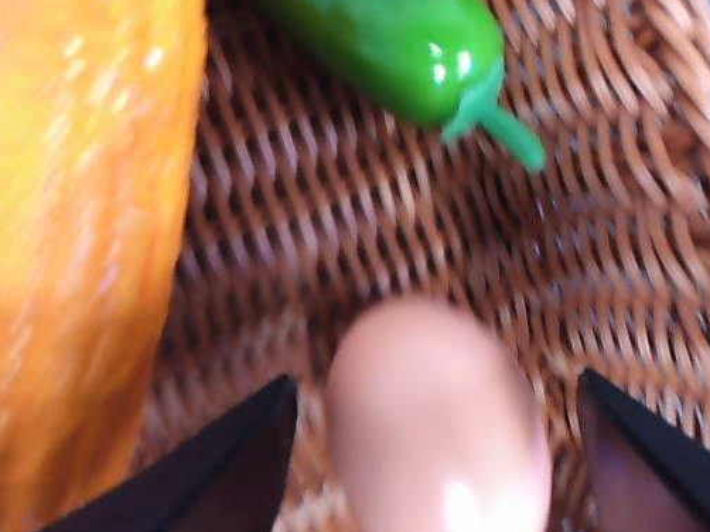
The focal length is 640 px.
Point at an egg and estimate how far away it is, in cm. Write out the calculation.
Location: (439, 443)
Opposite edges: (328, 435), (545, 435)
Span in pixels = 545 - 328 = 217 px
True span ≈ 4.5 cm
Depth = focal length · true span / span in pixels = 640 · 4.5 / 217 = 13.3 cm
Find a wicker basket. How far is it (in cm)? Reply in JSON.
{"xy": [641, 262], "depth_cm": 14.2}
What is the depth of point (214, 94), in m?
0.15
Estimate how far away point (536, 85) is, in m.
0.15
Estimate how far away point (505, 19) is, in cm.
14.6
